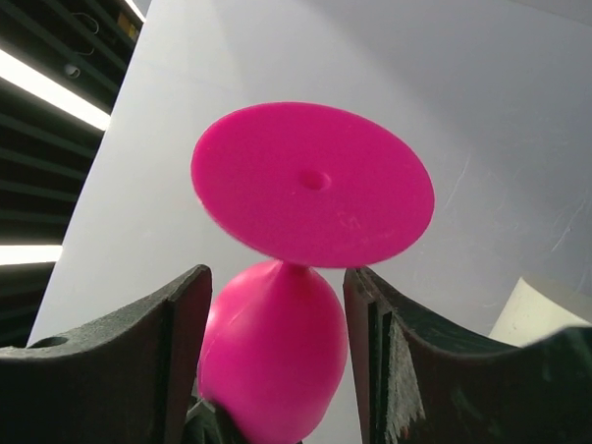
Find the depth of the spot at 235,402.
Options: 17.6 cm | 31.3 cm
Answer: 17.6 cm
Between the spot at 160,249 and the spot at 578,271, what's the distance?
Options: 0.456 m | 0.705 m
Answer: 0.705 m
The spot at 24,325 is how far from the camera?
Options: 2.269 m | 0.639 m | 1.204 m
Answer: 2.269 m
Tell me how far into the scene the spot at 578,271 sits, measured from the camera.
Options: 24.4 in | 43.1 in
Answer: 24.4 in
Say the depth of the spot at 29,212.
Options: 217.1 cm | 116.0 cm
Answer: 217.1 cm
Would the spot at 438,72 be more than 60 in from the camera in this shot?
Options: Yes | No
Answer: No
